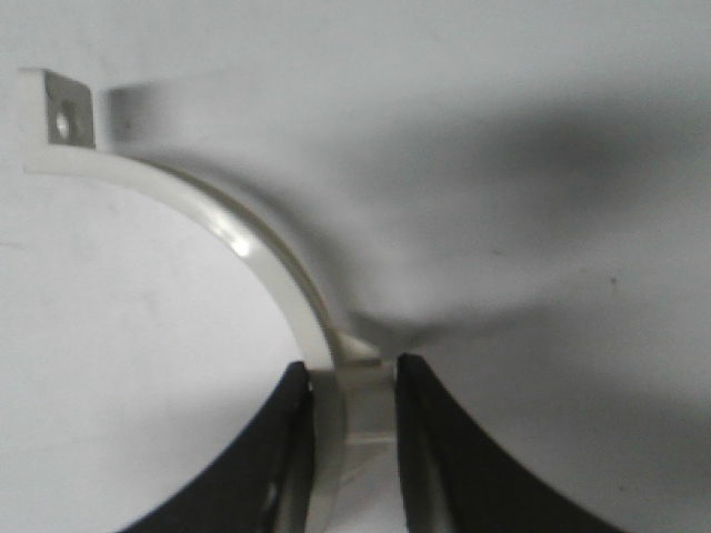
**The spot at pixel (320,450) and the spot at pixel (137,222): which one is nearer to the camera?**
Of the spot at pixel (137,222) and the spot at pixel (320,450), the one nearer the lens is the spot at pixel (320,450).

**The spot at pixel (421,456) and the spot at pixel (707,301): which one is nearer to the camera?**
Of the spot at pixel (707,301) and the spot at pixel (421,456), the one nearer the lens is the spot at pixel (421,456).

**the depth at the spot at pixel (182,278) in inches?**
The image puts the spot at pixel (182,278) at a depth of 5.8 inches.

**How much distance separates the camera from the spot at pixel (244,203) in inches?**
The distance from the camera to the spot at pixel (244,203) is 5.7 inches.

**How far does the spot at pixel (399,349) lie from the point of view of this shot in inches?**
As far as I can tell, the spot at pixel (399,349) is 5.7 inches from the camera.

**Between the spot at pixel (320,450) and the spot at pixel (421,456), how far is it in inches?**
distance from the spot at pixel (421,456) to the spot at pixel (320,450) is roughly 1.0 inches

